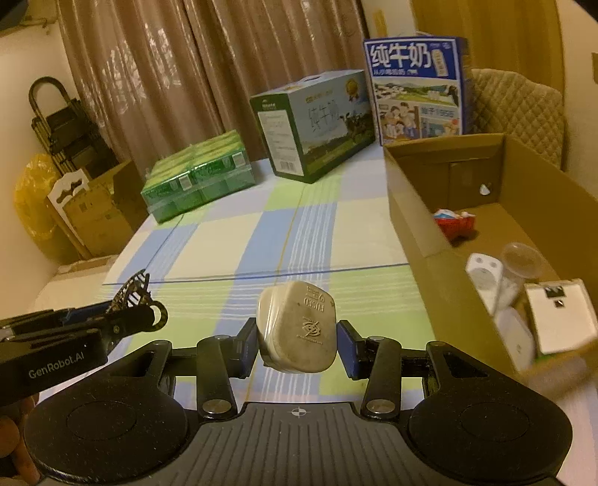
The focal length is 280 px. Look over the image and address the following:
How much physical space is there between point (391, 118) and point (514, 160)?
1.115 ft

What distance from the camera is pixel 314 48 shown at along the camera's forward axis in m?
1.101

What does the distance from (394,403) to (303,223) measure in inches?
17.04

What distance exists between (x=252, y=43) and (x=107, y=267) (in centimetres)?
137.1

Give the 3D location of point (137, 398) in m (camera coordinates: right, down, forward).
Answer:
(-0.039, 0.034, 0.054)

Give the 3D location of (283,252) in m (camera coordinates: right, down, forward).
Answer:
(-0.022, -0.011, 0.436)

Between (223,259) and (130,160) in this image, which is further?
(130,160)

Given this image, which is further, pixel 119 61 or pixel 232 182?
pixel 119 61

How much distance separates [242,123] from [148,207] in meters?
1.048

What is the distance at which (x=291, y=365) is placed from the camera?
0.118 meters

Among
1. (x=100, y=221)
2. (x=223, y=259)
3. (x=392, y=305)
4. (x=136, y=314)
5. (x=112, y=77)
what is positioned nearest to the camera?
(x=136, y=314)

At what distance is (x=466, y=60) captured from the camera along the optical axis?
0.378m

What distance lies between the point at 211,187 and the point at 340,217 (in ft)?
1.047

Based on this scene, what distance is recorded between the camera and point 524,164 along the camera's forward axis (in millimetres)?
284

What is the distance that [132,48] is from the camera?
1086mm

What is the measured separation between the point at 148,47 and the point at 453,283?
1.846 metres

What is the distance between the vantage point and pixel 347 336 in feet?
0.376

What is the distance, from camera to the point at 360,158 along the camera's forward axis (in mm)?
623

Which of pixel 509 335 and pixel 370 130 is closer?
pixel 509 335

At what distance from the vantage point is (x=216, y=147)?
65.1 cm

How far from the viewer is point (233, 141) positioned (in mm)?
654

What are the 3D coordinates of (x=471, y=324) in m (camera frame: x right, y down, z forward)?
(0.115, 0.043, 0.157)

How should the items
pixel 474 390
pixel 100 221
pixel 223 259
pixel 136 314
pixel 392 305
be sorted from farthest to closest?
pixel 100 221 > pixel 223 259 > pixel 392 305 > pixel 136 314 > pixel 474 390
